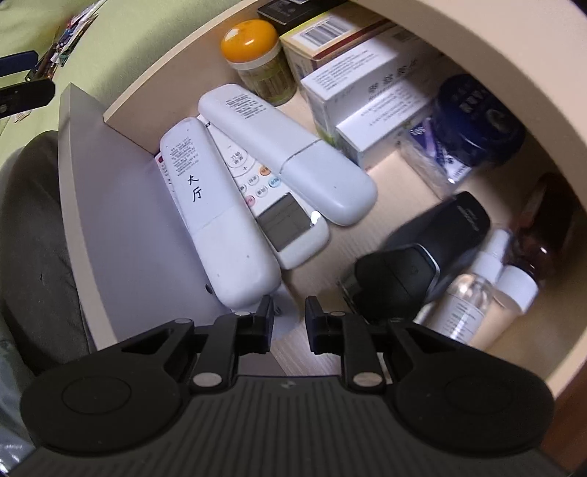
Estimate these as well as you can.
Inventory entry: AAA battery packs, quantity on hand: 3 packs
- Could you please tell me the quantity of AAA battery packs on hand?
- There are 3 packs of AAA batteries on hand.
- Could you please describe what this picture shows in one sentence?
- A black gripper is held over an open drawer containing white remote controls, small boxes, bottles and jars.
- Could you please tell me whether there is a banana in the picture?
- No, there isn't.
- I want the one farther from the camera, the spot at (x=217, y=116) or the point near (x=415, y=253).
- the spot at (x=217, y=116)
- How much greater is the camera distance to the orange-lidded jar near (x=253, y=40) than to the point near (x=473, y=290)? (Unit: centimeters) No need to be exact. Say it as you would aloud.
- four centimetres
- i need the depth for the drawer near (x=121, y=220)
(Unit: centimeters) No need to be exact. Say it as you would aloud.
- fourteen centimetres
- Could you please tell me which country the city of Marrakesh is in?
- Marrakesh is in Morocco.
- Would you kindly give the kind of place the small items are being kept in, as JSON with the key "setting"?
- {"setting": "an open drawer"}
